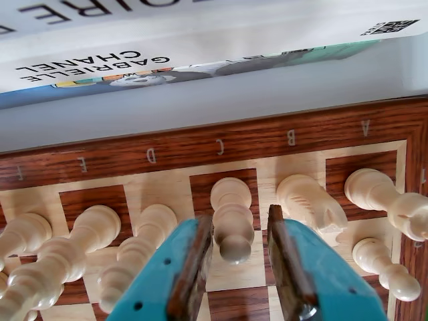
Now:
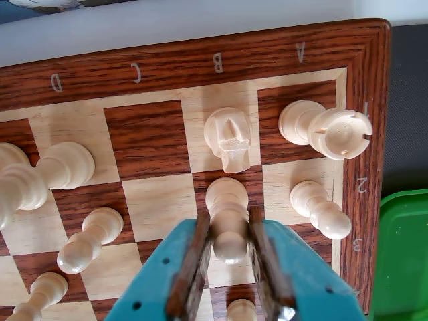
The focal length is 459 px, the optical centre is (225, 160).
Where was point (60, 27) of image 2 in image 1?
[147, 102]
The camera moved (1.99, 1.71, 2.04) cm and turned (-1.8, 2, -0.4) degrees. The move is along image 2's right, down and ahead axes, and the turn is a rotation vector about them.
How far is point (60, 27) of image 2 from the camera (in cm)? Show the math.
In image 1: (147, 102)
Lens distortion: small
With the camera's turn undone = (147, 102) rotated by (1.8, -2, 0.4) degrees = (130, 86)
Parallax in x = 130 − 60 = 70 px
Pixels from centre = 130 − 225 = -95 px
Depth = (focal length × move right − pixels from centre × move ahead) ÷ parallax = (459 × 1.99 − (-95) × 2.04) ÷ 70 = (913.41 − (-193.8)) ÷ 70 = 1107.21 ÷ 70 = 15.8 cm
